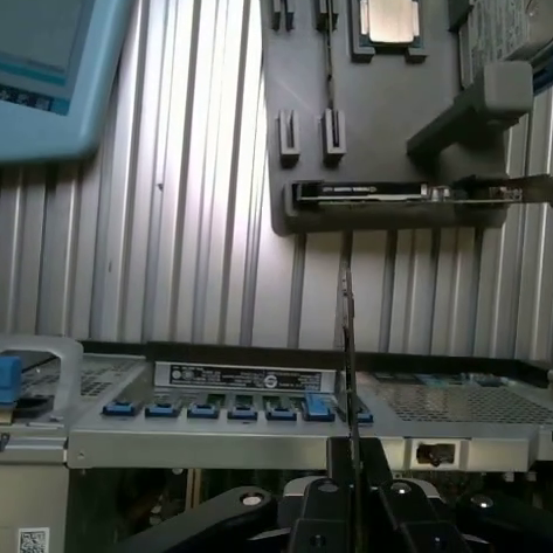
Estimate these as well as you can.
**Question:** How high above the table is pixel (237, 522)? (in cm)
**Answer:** 29.0 centimetres.

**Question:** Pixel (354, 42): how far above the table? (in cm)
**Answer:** 1.8 centimetres.

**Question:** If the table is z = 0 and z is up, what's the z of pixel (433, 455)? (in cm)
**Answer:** 16.8 centimetres.

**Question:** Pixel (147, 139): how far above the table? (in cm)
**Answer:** 0.0 centimetres.

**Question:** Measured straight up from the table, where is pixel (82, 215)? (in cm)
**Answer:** 0.0 centimetres.

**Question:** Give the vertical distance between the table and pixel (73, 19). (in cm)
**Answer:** 3.4 centimetres.

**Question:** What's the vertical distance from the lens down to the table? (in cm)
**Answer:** 38.5 centimetres.

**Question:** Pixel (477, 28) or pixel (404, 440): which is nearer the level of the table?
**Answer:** Pixel (477, 28).

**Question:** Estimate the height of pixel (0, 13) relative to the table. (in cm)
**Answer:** 3.3 centimetres.

